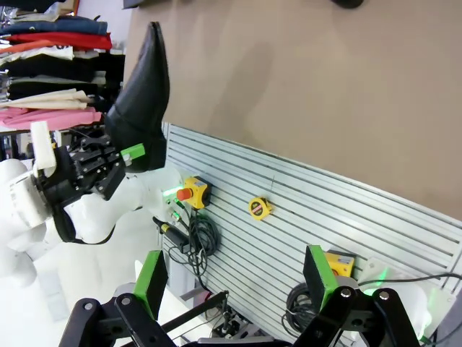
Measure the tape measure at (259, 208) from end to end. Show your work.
True size ≈ 5.6 cm
Endpoints: (253, 199), (265, 216)
Size in the image = √((265 − 253)² + (216 − 199)²) = 21 px
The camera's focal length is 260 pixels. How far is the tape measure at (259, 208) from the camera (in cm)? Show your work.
Distance = focal length × true size / size in the image = 260 × 5.6 / 21 = 69.3 cm
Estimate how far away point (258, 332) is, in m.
0.799
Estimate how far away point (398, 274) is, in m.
0.464
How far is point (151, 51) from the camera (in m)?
0.314
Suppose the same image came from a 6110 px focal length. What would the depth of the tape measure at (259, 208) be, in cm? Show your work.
Distance = focal length × true size / size in the image = 6110 × 5.6 / 21 = 1629.3 cm
